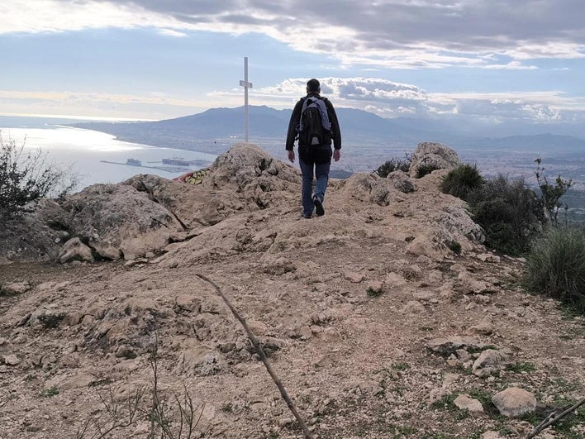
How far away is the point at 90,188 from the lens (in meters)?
9.82

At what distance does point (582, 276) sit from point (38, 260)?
7.78 m

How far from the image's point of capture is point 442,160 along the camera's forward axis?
11.9 m

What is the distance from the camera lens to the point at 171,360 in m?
4.82

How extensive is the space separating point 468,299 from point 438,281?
0.54 meters

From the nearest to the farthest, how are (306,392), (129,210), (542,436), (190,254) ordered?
(542,436) → (306,392) → (190,254) → (129,210)

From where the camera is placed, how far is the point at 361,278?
242 inches

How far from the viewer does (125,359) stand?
16.3ft

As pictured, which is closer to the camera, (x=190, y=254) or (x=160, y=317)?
(x=160, y=317)

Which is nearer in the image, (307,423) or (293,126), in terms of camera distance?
(307,423)

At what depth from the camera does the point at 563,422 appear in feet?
10.9

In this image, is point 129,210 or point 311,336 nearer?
point 311,336

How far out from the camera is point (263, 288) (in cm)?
607

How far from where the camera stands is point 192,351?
15.9ft

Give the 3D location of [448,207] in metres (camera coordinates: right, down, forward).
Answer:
(2.53, -0.19, 8.46)

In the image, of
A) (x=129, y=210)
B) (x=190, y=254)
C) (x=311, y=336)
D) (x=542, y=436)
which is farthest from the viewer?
(x=129, y=210)

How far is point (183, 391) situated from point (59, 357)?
5.65 ft

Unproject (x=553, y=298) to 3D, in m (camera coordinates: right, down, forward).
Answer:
(2.91, 0.88, 5.83)

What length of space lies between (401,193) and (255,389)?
5909 millimetres

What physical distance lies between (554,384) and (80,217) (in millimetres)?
7815

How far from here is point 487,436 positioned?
327cm

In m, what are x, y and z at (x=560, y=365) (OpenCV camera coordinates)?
(2.20, 1.19, 4.28)

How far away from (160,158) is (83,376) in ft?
66.5
